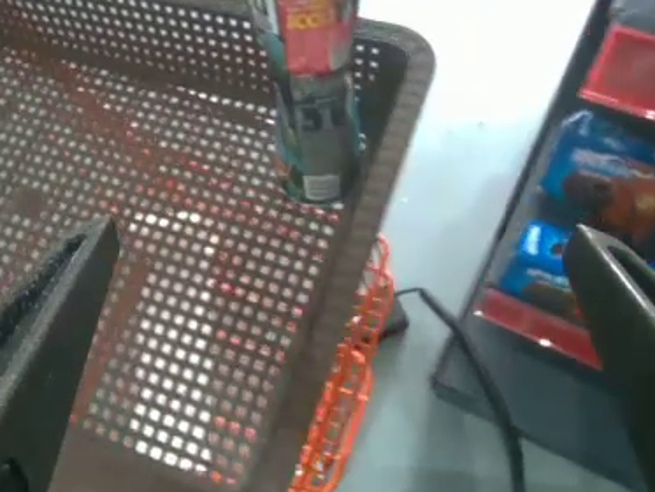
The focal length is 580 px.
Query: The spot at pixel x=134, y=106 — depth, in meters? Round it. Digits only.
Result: 0.49
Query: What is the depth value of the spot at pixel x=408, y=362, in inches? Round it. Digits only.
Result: 47
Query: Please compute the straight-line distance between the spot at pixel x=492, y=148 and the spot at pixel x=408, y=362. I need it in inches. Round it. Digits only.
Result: 22
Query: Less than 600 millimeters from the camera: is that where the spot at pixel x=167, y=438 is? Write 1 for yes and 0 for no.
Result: 1
